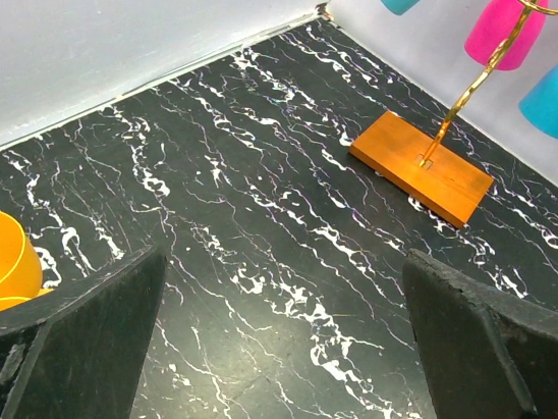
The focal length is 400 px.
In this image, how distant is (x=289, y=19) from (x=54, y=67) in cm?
48.7

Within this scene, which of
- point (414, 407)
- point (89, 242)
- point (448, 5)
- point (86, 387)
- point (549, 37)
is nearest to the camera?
point (86, 387)

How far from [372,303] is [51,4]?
0.57 meters

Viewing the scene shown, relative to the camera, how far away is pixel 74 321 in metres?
0.09

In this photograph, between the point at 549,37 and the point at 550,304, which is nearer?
the point at 550,304

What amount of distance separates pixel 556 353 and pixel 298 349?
16.76 inches

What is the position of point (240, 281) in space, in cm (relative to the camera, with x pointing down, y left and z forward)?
(9.0, 4.7, 50.1)

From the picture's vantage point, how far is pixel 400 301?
518 mm

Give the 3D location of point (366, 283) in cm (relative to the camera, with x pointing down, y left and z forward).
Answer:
(9.8, -11.5, 52.4)

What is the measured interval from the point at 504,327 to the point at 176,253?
46.7 cm

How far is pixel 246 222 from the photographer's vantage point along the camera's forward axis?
0.55 m

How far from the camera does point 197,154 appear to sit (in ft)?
1.99

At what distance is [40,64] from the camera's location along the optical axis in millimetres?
554

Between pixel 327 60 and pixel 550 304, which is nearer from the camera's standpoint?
pixel 550 304

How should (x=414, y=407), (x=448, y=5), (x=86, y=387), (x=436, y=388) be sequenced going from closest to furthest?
(x=86, y=387) < (x=436, y=388) < (x=414, y=407) < (x=448, y=5)

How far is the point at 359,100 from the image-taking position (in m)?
0.73

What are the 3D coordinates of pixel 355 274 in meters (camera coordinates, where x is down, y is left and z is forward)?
(0.087, -0.103, 0.530)

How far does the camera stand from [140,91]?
2.177 feet

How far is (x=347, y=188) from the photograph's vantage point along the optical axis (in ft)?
2.01

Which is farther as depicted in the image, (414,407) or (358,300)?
(358,300)

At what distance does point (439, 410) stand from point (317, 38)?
0.82 m

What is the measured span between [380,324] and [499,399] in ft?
1.43

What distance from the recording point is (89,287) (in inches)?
4.08
